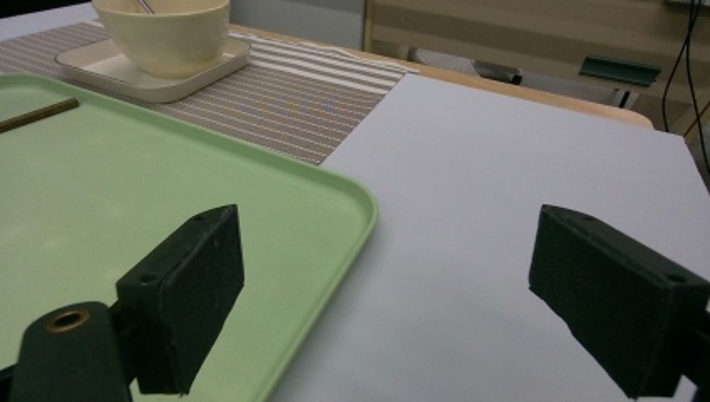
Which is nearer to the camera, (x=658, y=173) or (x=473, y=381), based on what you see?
(x=473, y=381)

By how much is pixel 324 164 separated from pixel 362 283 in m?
0.11

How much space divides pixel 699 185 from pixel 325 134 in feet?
0.97

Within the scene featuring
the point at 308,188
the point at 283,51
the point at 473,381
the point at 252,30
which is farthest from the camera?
the point at 252,30

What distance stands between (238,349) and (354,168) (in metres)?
0.15

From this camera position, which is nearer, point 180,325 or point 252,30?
point 180,325

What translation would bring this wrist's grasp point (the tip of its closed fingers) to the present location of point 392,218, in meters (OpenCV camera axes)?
(0.015, 0.005, 0.118)

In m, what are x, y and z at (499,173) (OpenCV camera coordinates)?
(0.110, -0.021, 0.276)

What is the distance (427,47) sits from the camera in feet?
4.59

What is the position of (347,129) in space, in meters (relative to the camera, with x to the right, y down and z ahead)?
(-0.006, -0.060, 0.312)

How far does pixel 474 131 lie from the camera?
323 mm

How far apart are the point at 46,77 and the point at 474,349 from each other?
41.0 centimetres

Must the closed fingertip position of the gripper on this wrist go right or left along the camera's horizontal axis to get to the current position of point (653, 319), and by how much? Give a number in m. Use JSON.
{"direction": "right", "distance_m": 0.045}

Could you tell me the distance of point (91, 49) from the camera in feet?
1.25

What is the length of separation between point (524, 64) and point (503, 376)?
137.3 centimetres

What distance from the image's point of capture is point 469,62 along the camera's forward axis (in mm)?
1770

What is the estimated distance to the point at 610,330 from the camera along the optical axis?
0.245ft

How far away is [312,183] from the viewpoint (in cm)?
24.5

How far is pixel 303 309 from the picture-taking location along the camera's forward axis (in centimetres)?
17.4

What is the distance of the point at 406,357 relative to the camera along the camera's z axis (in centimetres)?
16.1

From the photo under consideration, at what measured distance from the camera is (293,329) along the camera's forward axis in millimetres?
165

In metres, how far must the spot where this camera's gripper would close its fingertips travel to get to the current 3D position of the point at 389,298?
0.08

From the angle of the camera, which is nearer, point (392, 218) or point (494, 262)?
point (494, 262)

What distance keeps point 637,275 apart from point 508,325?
0.395 feet

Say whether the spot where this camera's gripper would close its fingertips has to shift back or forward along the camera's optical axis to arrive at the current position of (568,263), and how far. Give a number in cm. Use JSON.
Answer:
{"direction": "back", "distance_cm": 2.6}

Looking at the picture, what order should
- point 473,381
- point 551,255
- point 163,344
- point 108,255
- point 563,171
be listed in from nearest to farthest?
point 163,344, point 551,255, point 473,381, point 108,255, point 563,171

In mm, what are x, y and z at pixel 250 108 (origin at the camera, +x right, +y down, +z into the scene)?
(-95, -84, 331)
